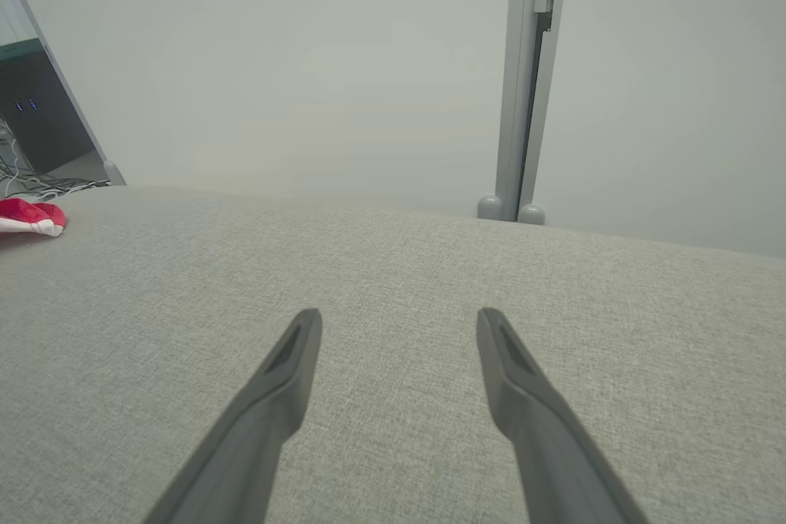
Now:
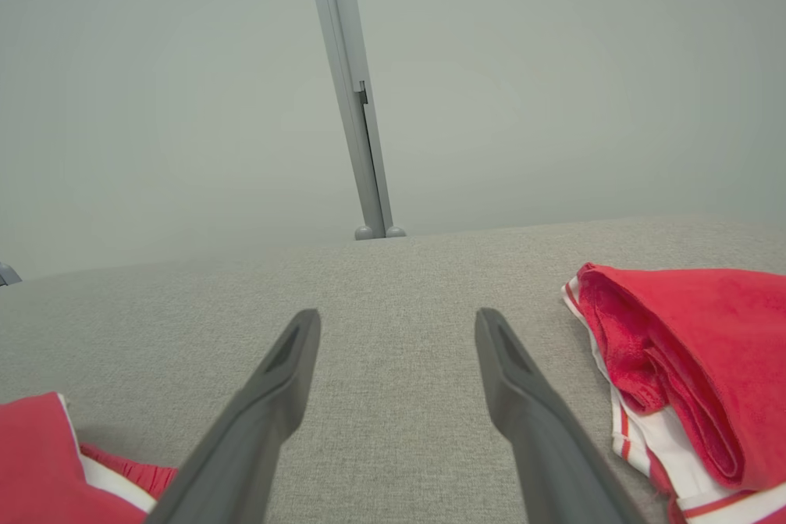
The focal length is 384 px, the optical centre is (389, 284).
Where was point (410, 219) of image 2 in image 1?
[553, 198]
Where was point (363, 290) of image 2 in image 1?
[534, 320]
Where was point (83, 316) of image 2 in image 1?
[144, 252]
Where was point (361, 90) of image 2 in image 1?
[546, 11]
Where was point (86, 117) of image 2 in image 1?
[204, 10]
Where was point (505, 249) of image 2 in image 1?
[781, 300]
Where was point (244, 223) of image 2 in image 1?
[352, 165]
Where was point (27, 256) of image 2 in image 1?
[132, 158]
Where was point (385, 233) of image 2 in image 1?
[517, 210]
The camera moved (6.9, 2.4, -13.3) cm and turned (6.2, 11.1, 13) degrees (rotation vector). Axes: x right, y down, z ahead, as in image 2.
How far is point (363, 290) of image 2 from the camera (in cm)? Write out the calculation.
In image 1: (534, 320)
Lens distortion: small
Without the rotation = (534, 320) rotated by (-6.2, -11.1, -13) degrees = (464, 335)
Parallax in x = 464 - 363 = 101 px
Pixels from centre = 464 - 389 = 75 px
Depth = (focal length * move right - pixels from centre * move ahead) / parallax = (384 * 6.9 - 75 * (-13.3)) / 101 = (2649.6 - (-997.5)) / 101 = 3647.1 / 101 = 36.1 cm
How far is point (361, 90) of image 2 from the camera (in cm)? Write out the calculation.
In image 1: (546, 11)
Lens distortion: small
Without the rotation = (546, 11) rotated by (-6.2, -11.1, -13) degrees = (405, 62)
Parallax in x = 405 - 361 = 44 px
Pixels from centre = 405 - 389 = 16 px
Depth = (focal length * move right - pixels from centre * move ahead) / parallax = (384 * 6.9 - 16 * (-13.3)) / 44 = (2649.6 - (-212.8)) / 44 = 2862.4 / 44 = 65.1 cm
